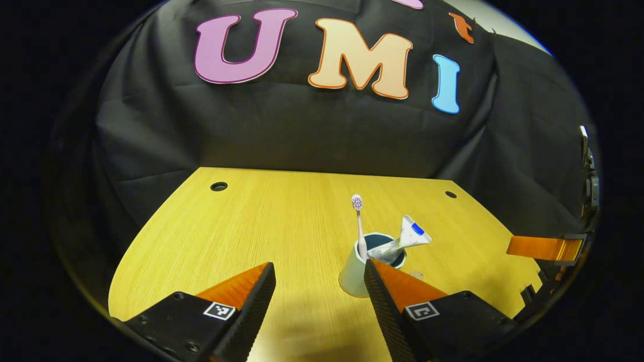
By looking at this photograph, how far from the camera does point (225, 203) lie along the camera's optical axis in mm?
439

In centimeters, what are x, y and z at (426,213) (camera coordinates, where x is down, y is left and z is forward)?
(11.2, -32.8, 51.8)

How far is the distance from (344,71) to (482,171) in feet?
2.802

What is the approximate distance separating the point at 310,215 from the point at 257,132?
1.089 feet

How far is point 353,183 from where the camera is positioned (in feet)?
2.106

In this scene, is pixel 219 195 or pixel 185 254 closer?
pixel 185 254

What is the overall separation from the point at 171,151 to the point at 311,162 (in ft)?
1.662

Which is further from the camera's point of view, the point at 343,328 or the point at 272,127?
the point at 272,127

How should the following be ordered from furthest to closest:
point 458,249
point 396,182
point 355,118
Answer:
point 396,182 > point 355,118 > point 458,249

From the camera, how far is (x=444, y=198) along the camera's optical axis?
0.632m

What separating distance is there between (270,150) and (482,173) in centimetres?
100.4

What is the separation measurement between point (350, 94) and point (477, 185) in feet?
2.727

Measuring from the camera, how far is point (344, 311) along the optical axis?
0.729 feet

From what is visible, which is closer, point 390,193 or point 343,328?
point 343,328

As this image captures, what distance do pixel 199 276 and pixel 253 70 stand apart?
0.569m

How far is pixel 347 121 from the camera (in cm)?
56.7

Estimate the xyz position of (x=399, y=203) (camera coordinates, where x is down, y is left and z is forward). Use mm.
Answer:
(81, -245, 554)

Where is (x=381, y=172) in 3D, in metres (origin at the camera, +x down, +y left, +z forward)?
(-0.037, -0.230, 0.697)

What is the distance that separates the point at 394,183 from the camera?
0.681m

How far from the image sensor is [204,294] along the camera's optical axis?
7.5 cm

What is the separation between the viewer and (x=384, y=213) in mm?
498

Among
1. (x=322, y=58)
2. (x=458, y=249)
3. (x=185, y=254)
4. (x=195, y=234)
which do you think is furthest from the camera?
(x=322, y=58)

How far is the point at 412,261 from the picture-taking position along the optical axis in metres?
0.333
